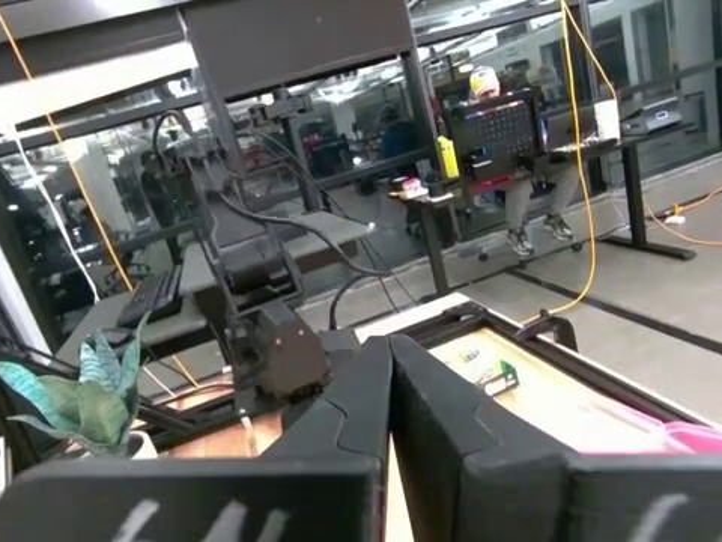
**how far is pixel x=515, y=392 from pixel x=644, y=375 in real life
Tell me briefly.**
About 5.4 feet, straight-line.

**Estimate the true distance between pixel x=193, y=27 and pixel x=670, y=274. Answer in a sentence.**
The distance is about 10.0 feet.

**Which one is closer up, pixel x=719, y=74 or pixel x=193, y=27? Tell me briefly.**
Pixel x=193, y=27, by the look of it.

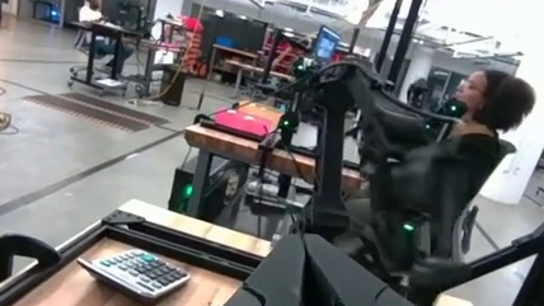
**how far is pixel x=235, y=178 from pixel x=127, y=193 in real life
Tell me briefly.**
About 3.2 feet, straight-line.

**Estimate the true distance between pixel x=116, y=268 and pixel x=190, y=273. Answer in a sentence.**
The distance is about 0.4 feet.

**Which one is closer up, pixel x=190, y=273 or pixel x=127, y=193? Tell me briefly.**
Pixel x=190, y=273, by the look of it.

